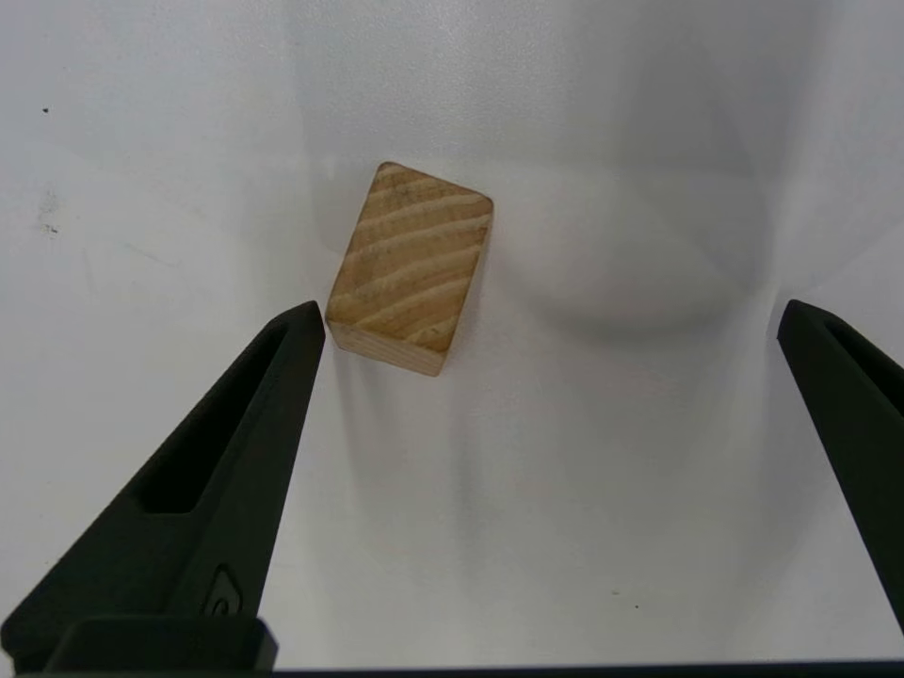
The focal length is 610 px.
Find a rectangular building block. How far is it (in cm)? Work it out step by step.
Location: (404, 279)
Edges: (347, 248), (468, 289)
Span in pixels = √((468 - 347)² + (289 - 248)²) = 128 px
Physical span ≈ 2.6 cm
Distance = focal length · physical span / span in pixels = 610 · 2.6 / 128 = 12.4 cm
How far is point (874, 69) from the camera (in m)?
0.111
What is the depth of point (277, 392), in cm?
9.8
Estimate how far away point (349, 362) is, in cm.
15.6
